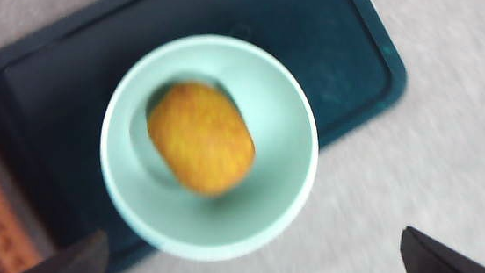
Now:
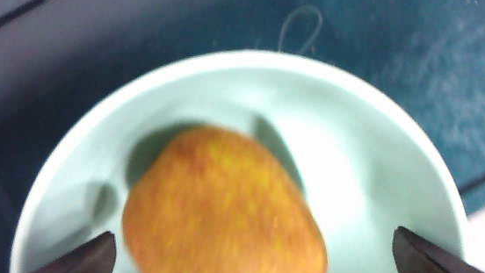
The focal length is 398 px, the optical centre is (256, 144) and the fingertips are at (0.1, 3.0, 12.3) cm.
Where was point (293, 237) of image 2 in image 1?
[235, 130]
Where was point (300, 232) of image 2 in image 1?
[239, 129]
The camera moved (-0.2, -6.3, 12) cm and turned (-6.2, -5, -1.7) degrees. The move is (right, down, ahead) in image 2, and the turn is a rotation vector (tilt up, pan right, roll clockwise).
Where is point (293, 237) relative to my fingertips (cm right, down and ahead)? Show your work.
Same point in image 1: (235, 130)
Lens distortion: small
Without the rotation = (235, 130) rotated by (6.2, 5, 1.7) degrees = (271, 86)
Disparity in y = 86 - 237 = -151 px
Pixels from centre = 86 - 144 = -58 px
Depth = (focal length * move down - pixels from centre * move ahead) / disparity = (398 * (-6.3) - (-58) * 12) / (-151) = (-2507.4 - (-696)) / (-151) = -1811.4 / (-151) = 12.0 cm
Right of the camera = (x - centre x) * depth / focal length = (293 - 256) * 12.0 / 398 = 1.1 cm
Down from the camera = (y - centre y) * depth / focal length = (237 - 144) * 12.0 / 398 = 2.8 cm
From the fingertips = (right, down, depth) - fingertips = (1.1, 2.8, 12.0) - (0.1, 3.0, 12.3) = (1.0, -0.2, -0.3) cm
Between the fingers? yes
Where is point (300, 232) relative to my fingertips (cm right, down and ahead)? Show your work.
Same point in image 1: (239, 129)
Lens distortion: small
Without the rotation = (239, 129) rotated by (6.2, 5, 1.7) degrees = (275, 86)
Disparity in y = 86 - 232 = -146 px
Pixels from centre = 86 - 144 = -58 px
Depth = (focal length * move down - pixels from centre * move ahead) / disparity = (398 * (-6.3) - (-58) * 12) / (-146) = (-2507.4 - (-696)) / (-146) = -1811.4 / (-146) = 12.4 cm
Right of the camera = (x - centre x) * depth / focal length = (300 - 256) * 12.4 / 398 = 1.4 cm
Down from the camera = (y - centre y) * depth / focal length = (232 - 144) * 12.4 / 398 = 2.7 cm
From the fingertips = (right, down, depth) - fingertips = (1.4, 2.7, 12.4) - (0.1, 3.0, 12.3) = (1.3, -0.3, 0.1) cm
Between the fingers? yes
